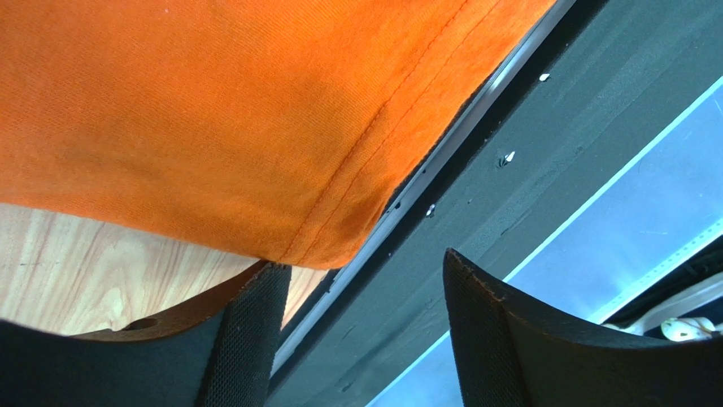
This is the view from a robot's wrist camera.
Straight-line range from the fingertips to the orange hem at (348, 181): 4.4 cm.
